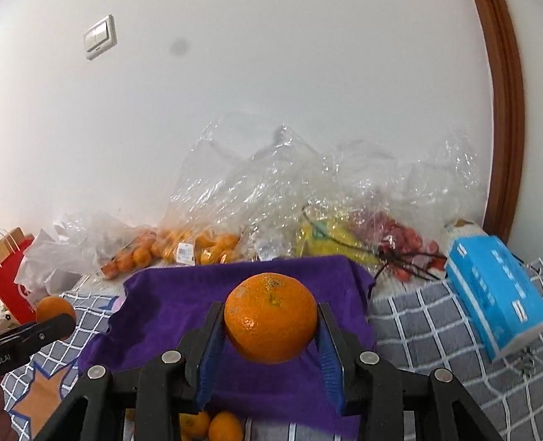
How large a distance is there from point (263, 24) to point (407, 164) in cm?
35.7

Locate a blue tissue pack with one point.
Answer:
[498,294]

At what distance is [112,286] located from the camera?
429mm

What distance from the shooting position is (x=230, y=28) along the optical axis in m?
0.35

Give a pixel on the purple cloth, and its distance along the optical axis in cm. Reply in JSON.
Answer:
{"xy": [166, 306], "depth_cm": 35.5}

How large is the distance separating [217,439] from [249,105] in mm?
466

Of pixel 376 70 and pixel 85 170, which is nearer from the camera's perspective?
pixel 376 70

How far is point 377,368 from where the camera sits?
2.54 inches

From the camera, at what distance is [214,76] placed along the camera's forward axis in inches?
15.47

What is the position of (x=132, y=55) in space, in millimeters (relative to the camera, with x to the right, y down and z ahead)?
(-269, -334, 372)

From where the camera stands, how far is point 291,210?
40.3 cm

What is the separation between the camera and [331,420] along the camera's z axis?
0.546 ft

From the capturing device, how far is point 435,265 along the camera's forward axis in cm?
32.0

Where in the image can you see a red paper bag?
[10,290]

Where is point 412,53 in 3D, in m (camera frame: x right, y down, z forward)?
(0.244, -0.302, 0.330)

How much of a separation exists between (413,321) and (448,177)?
0.24 metres

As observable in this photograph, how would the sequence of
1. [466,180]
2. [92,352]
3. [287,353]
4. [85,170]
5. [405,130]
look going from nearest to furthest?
[287,353]
[92,352]
[466,180]
[405,130]
[85,170]

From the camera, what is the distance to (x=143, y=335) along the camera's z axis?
30.6 cm

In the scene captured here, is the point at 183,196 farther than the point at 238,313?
Yes

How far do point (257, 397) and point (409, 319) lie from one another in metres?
0.20
